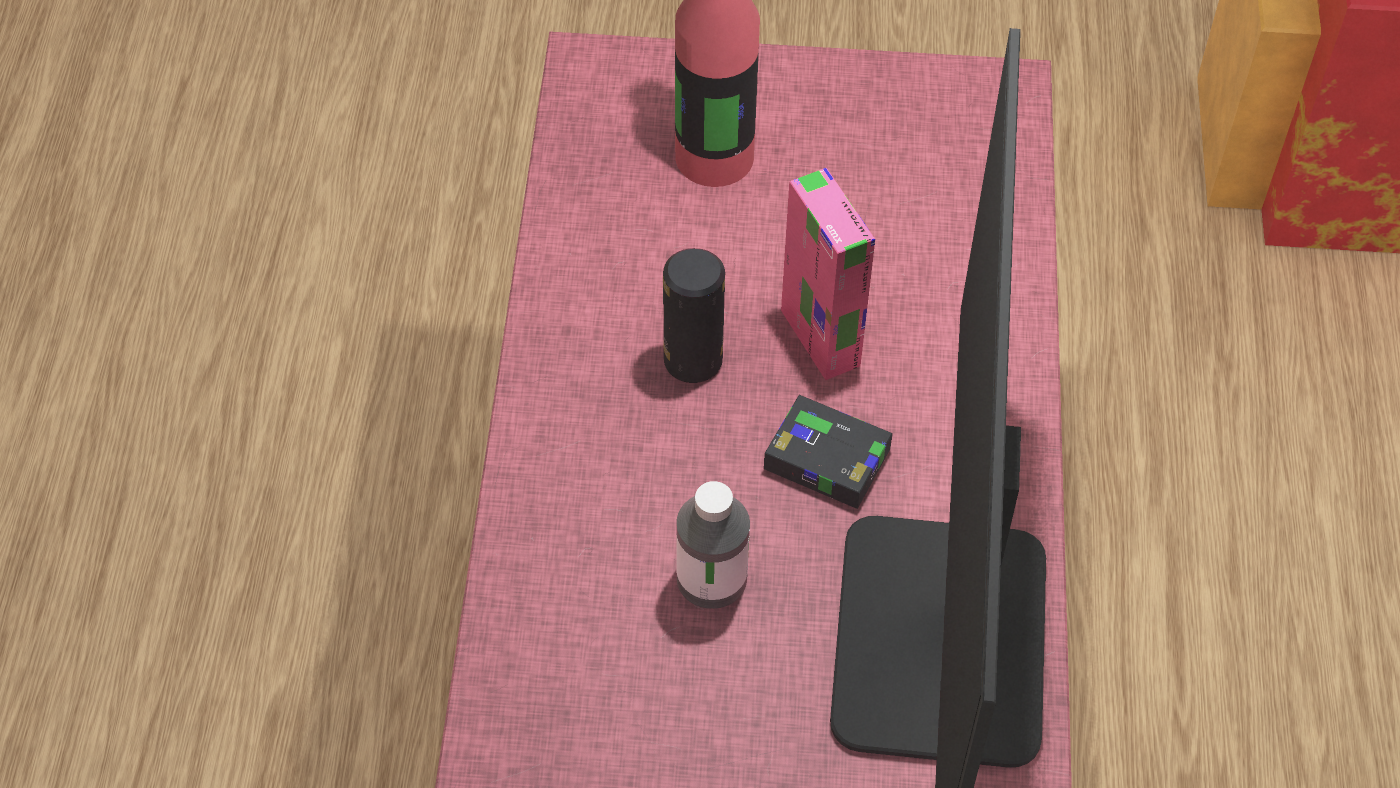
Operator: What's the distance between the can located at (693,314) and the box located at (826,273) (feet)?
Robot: 0.4 feet.
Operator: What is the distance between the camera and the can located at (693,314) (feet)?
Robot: 6.2 feet.
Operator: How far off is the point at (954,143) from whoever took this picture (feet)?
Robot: 7.0 feet.
